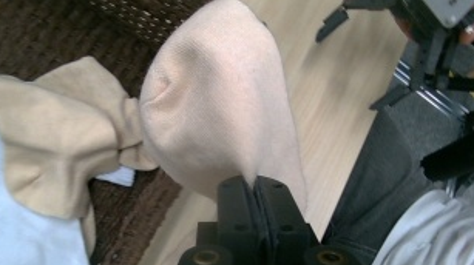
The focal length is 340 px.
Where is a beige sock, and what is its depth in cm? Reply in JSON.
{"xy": [218, 125], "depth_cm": 11.3}
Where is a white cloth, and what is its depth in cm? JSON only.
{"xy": [459, 256], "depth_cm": 41.9}
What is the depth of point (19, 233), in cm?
25.8
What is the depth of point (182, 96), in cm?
11.8
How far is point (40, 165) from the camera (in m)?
0.255
